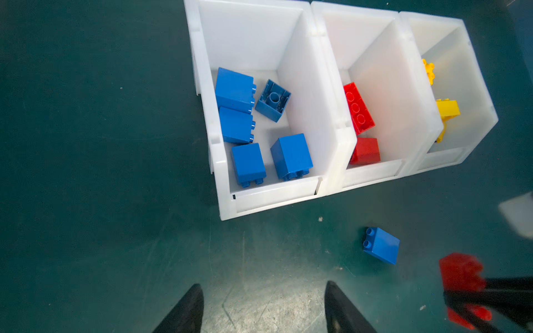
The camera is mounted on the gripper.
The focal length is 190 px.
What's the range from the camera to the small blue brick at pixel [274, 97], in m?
The camera is 0.232 metres from the small blue brick at pixel [274, 97].
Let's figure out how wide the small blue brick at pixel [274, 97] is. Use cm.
The small blue brick at pixel [274, 97]: about 3.3 centimetres.
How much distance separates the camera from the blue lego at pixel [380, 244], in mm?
Approximately 238 millimetres.
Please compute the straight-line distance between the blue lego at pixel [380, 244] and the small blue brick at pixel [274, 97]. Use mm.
About 219 millimetres.
